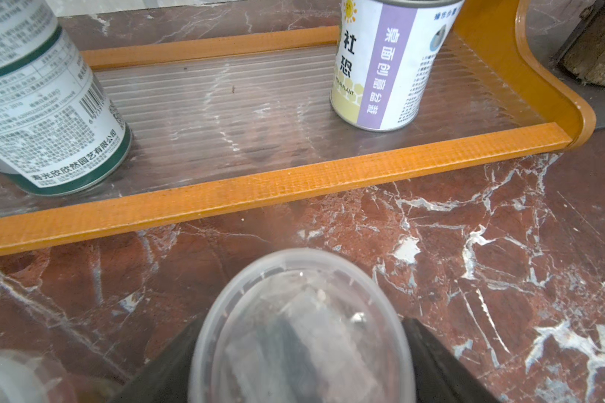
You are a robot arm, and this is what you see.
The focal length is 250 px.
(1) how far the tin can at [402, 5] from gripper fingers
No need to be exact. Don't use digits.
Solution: sixteen centimetres
